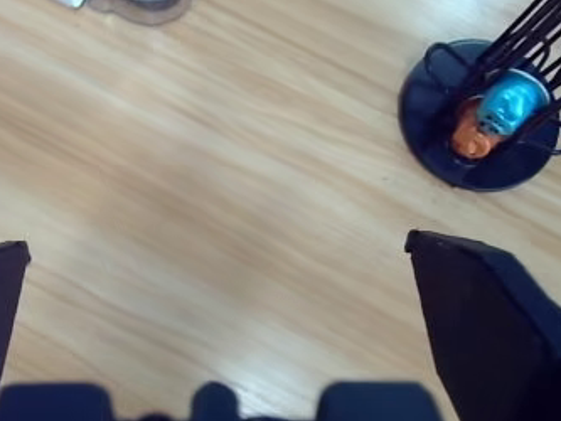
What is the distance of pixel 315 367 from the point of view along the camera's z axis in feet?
1.037

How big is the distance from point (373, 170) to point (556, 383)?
28.9 centimetres

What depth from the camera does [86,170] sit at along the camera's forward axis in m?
0.326

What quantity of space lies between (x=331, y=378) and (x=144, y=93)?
8.99 inches

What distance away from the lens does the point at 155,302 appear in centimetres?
31.0

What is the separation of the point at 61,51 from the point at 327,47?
187 mm

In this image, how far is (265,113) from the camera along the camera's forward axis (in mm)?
358

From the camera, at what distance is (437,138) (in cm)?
36.2

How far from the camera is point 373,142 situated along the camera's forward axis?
1.198 ft

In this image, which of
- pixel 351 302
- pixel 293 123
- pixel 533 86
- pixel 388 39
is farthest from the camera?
pixel 388 39

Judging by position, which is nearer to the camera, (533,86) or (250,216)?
(533,86)

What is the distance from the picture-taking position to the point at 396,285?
0.340 metres

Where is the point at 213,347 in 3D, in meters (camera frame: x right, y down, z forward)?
(-0.042, 0.087, 0.309)

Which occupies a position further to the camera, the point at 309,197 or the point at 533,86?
the point at 309,197

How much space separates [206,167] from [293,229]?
7.3 cm

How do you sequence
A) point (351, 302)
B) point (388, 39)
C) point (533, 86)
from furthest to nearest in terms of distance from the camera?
point (388, 39) > point (351, 302) > point (533, 86)

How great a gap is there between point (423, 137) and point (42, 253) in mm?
266

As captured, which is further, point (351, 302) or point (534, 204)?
point (534, 204)

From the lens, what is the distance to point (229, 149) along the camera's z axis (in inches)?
13.66

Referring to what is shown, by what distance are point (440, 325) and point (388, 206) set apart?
25.0 cm

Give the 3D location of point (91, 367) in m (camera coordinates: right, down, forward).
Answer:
(-0.117, 0.098, 0.292)

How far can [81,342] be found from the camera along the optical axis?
296 mm

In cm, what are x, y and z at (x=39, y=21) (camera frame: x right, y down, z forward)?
(-16.8, -13.2, 34.9)
